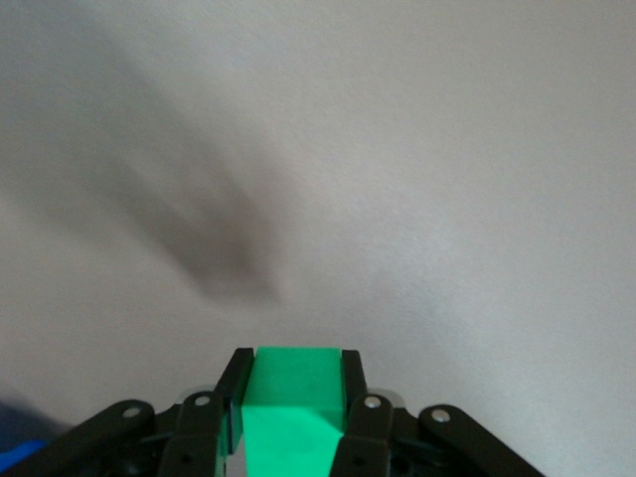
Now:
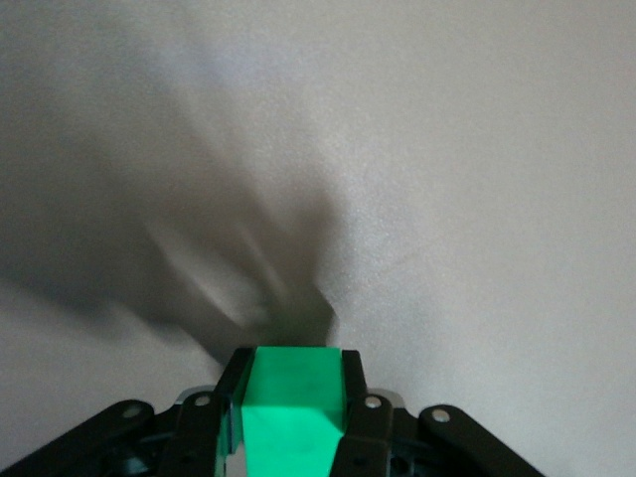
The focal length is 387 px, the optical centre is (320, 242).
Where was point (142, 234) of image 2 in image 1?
hidden
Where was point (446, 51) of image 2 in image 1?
[478, 257]
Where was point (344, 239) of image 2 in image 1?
[436, 358]
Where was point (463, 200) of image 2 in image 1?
[503, 325]
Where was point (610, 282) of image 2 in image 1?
[616, 353]
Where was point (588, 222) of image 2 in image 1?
[588, 321]
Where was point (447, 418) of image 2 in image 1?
on the gripper
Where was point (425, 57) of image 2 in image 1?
[467, 263]
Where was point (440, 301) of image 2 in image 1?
[500, 381]
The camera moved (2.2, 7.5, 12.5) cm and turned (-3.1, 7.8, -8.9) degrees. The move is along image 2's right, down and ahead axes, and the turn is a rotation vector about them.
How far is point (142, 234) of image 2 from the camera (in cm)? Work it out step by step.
In image 1: hidden, so can't triangulate
Depth by eye ≈ 13.8 cm
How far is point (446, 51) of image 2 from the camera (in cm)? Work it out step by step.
In image 1: (478, 257)
Lens distortion: small
Without the rotation = (478, 257) rotated by (3.1, -7.8, 8.9) degrees = (417, 255)
Shift in y = 255 - 51 = 204 px
Pixels from centre = 255 - 242 = 13 px
Depth = (focal length * move down - pixels from centre * move ahead) / shift = (387 * 7.5 - 13 * 12.5) / 204 = (2902.5 - 162.5) / 204 = 2740 / 204 = 13.4 cm
